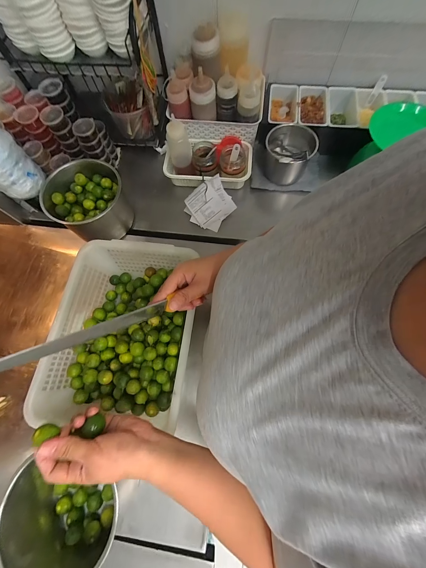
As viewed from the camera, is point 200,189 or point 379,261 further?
point 200,189

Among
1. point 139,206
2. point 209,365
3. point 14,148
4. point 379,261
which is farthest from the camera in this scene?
point 139,206

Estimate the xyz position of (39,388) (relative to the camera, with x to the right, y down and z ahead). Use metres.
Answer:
(-0.313, 0.188, 0.403)

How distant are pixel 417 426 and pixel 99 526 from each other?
1.676 ft

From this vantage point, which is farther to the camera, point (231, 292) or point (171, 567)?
point (171, 567)

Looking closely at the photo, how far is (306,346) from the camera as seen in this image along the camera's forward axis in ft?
0.575

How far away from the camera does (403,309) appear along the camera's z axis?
14.5cm

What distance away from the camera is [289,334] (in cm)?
19.1

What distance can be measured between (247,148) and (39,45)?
0.502 meters

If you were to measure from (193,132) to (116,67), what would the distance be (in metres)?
0.207

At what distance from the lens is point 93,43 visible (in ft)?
1.570

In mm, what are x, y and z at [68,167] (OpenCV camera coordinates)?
(-332, -268, 516)

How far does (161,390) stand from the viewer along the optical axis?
0.423 metres

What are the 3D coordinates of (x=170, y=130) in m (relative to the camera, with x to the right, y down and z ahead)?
(-0.094, -0.334, 0.487)

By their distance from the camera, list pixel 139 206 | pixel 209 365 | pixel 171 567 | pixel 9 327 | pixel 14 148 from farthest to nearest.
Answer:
pixel 139 206 → pixel 9 327 → pixel 14 148 → pixel 171 567 → pixel 209 365

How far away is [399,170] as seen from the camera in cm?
19.4

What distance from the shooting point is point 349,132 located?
2.077 feet

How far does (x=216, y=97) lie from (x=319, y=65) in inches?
11.49

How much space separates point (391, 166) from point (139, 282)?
1.496ft

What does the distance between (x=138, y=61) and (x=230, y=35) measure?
0.227 metres

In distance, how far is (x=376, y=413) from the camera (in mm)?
132

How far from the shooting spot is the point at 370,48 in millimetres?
553

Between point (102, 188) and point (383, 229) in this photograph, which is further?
point (102, 188)
